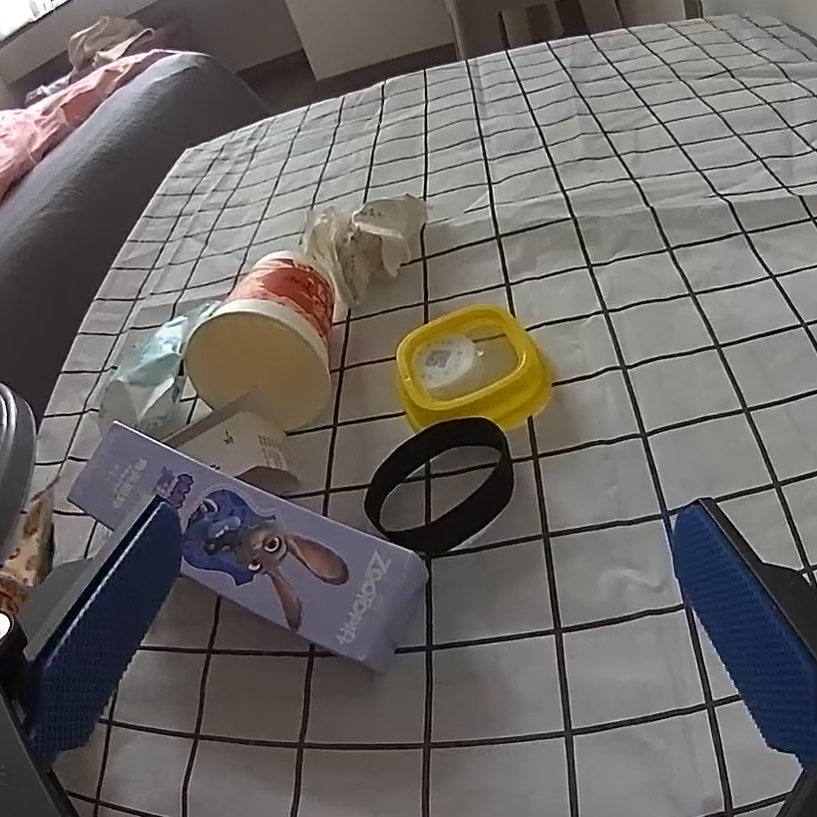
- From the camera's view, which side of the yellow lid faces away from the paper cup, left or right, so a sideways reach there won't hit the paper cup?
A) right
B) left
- A
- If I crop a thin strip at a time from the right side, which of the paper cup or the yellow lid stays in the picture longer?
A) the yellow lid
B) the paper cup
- B
